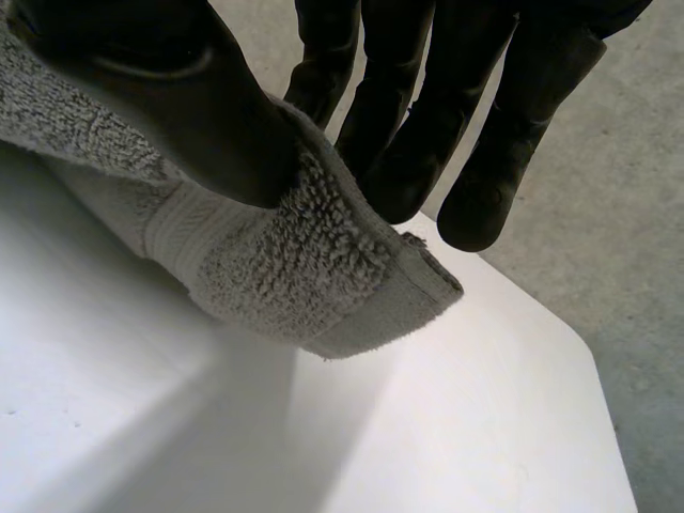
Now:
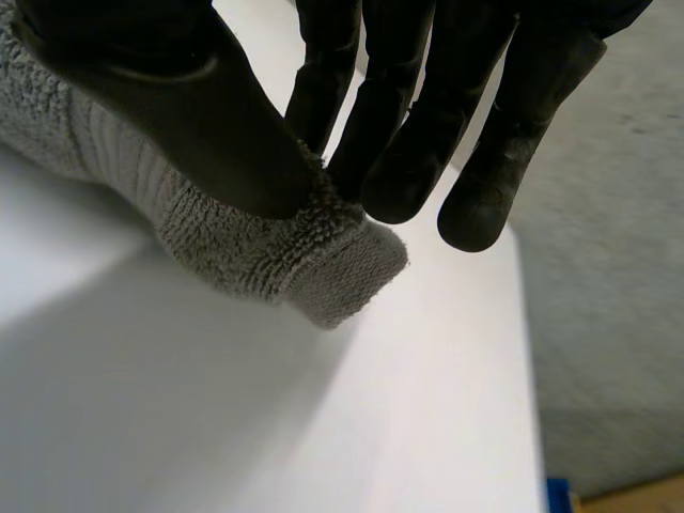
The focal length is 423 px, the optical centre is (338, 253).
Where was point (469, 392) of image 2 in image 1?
out of view
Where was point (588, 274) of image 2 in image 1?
[680, 383]
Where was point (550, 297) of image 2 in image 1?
[641, 408]
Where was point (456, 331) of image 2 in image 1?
[556, 494]
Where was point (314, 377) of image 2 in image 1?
out of view
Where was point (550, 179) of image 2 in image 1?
[618, 288]
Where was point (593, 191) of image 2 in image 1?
[667, 298]
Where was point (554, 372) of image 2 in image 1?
[664, 494]
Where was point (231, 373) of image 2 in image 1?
out of view
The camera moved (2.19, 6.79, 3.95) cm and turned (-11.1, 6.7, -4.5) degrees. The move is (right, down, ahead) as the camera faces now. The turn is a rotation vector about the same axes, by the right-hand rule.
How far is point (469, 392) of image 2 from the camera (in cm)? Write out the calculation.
Same point in image 1: out of view, so can't triangulate
Depth ≈ 29.2 cm
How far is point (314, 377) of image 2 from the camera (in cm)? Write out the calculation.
Same point in image 1: out of view, so can't triangulate
Depth ≈ 20.4 cm
